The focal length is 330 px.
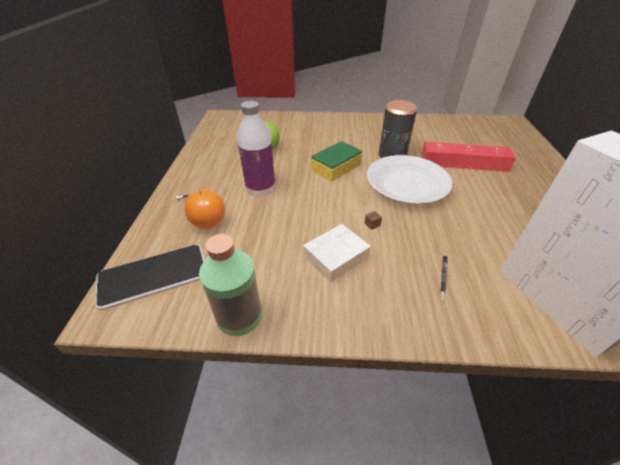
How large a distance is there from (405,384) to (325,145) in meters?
0.951

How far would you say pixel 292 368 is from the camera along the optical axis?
1.292 metres

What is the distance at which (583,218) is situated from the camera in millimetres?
389

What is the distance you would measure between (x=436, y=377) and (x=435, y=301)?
94.8cm

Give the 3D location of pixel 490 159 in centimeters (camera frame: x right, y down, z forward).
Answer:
(39.3, -15.9, 71.8)

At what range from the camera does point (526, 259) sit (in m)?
0.476

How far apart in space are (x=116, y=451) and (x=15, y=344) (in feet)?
2.760

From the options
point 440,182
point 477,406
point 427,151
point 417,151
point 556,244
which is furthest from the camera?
point 477,406

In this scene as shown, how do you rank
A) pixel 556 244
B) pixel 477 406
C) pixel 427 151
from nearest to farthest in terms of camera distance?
pixel 556 244, pixel 427 151, pixel 477 406

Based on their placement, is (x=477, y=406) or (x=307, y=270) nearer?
(x=307, y=270)

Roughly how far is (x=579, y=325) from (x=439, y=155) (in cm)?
42.2

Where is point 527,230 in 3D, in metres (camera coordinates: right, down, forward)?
(0.303, -0.003, 0.461)

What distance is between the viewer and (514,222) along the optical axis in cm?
61.3

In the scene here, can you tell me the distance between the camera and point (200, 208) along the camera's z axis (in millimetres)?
559

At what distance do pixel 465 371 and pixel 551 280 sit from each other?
17.2cm

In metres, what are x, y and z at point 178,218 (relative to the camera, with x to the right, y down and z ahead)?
(-0.248, -0.027, 0.625)

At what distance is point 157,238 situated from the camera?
0.586 metres

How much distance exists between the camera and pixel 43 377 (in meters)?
0.547

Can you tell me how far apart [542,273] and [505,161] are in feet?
1.140

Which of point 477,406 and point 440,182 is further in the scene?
point 477,406

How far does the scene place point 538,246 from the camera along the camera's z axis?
17.85 inches

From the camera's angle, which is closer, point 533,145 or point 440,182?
point 440,182

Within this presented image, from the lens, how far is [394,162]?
28.92 inches
